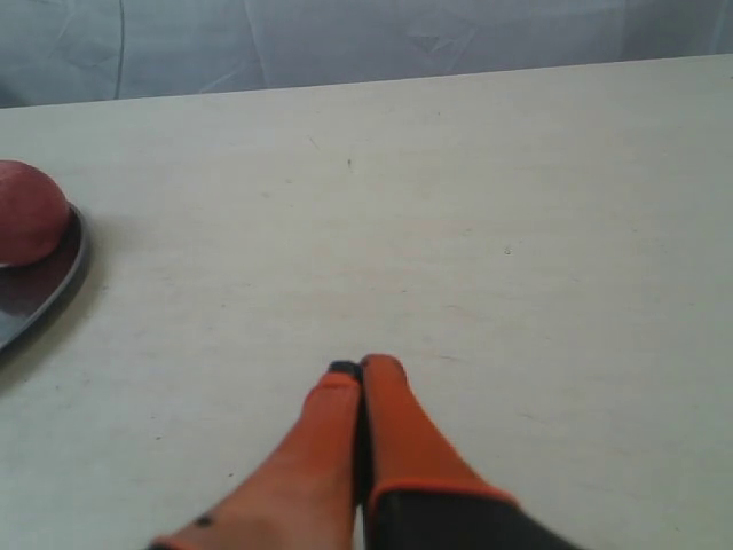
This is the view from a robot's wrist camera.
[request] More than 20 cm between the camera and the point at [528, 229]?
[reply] Yep
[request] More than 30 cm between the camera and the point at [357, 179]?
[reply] Yep
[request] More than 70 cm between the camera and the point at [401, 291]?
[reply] Nope
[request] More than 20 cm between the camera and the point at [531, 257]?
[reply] Yep
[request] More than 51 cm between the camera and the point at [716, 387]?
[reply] Nope
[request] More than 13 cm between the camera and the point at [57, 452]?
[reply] Yep
